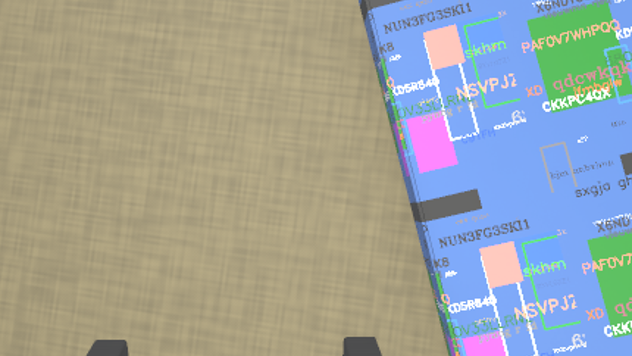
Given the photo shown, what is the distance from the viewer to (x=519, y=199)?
14.5 cm

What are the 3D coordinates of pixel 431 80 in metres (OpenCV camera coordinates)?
(0.036, -0.031, 0.147)

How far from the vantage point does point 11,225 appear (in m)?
0.15

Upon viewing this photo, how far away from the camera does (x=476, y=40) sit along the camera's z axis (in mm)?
148

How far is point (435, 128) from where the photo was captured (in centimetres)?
14.6

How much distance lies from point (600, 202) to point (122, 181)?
0.513 ft

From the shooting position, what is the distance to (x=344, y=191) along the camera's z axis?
0.511 ft

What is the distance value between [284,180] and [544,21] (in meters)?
0.10

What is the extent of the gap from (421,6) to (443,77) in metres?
0.02

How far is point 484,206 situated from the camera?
5.69 inches

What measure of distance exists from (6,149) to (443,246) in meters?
0.16

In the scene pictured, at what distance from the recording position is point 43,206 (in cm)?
15.4

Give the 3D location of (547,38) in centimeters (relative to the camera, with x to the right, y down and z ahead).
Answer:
(7.2, -4.3, 14.8)

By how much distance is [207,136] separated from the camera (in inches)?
6.16
